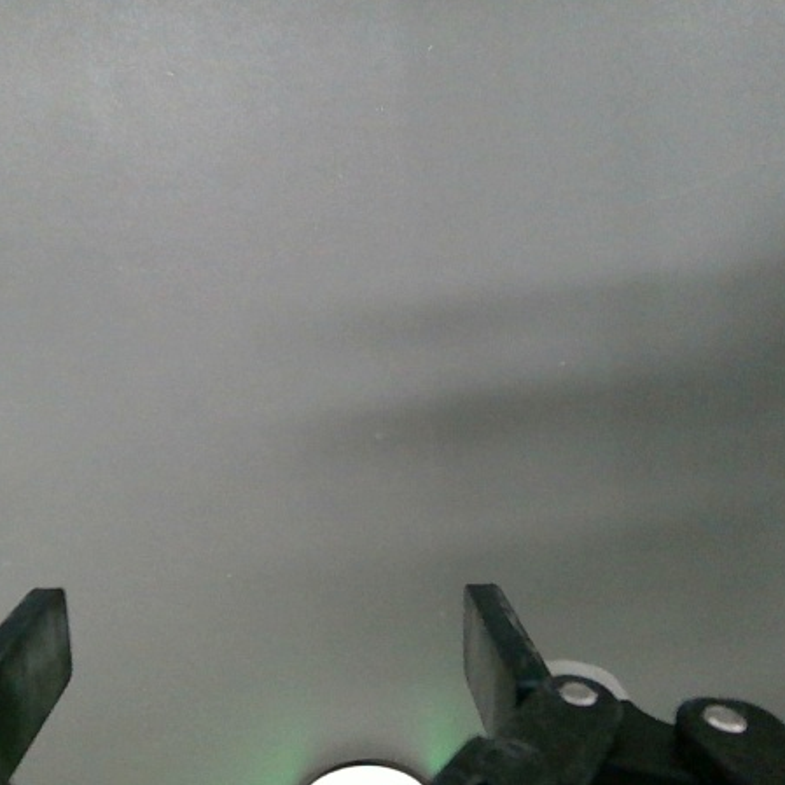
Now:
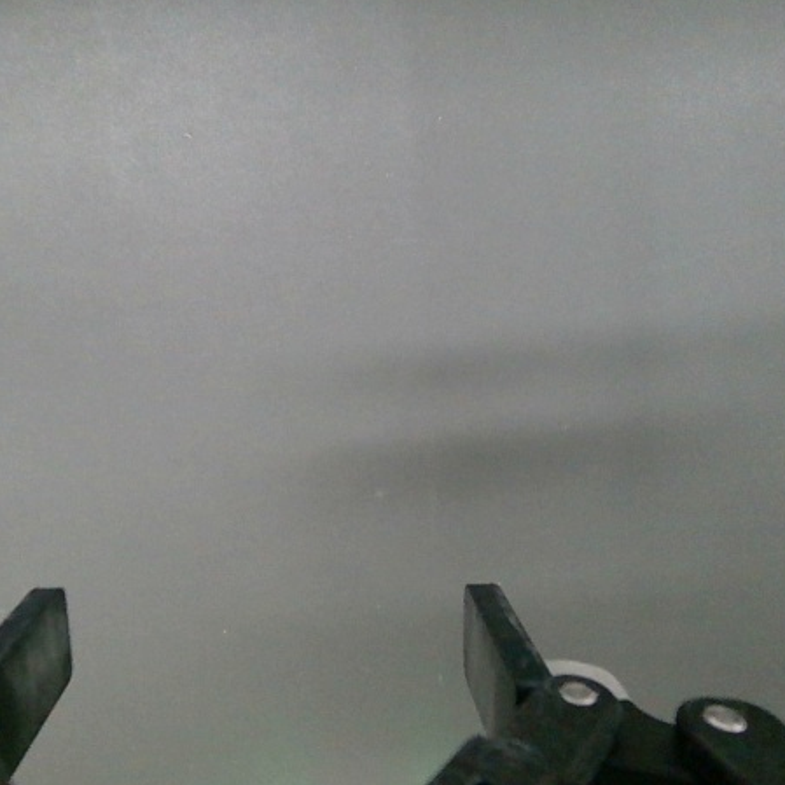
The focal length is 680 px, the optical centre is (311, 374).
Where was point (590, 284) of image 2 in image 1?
[586, 217]
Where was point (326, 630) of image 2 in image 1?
[328, 574]
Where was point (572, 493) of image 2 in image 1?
[571, 431]
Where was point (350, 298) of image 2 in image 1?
[342, 238]
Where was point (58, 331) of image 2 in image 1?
[47, 282]
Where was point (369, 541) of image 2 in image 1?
[369, 485]
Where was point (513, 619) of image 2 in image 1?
on the gripper
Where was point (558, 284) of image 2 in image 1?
[554, 218]
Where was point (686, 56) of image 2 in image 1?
out of view
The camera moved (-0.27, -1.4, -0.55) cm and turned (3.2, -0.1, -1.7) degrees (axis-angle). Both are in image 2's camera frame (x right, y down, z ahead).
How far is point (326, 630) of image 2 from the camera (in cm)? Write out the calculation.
In image 1: (328, 574)
Lens distortion: small
With the camera's turn undone = (328, 574) rotated by (-3.2, 0.1, 1.7) degrees = (323, 616)
Parallax in y = 616 - 630 = -14 px
Pixels from centre = 616 - 374 = 242 px
Depth = (focal length * move down - pixels from centre * move ahead) / parallax = (680 * (-1.4) - 242 * (-0.55)) / (-14) = (-952 - (-133.1)) / (-14) = -818.9 / (-14) = 58.5 cm
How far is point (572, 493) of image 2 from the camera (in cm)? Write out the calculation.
In image 1: (571, 431)
Lens distortion: small
With the camera's turn undone = (571, 431) rotated by (-3.2, 0.1, 1.7) degrees = (572, 477)
Parallax in y = 477 - 493 = -16 px
Pixels from centre = 477 - 374 = 103 px
Depth = (focal length * move down - pixels from centre * move ahead) / parallax = (680 * (-1.4) - 103 * (-0.55)) / (-16) = (-952 - (-56.65)) / (-16) = -895.35 / (-16) = 56.0 cm
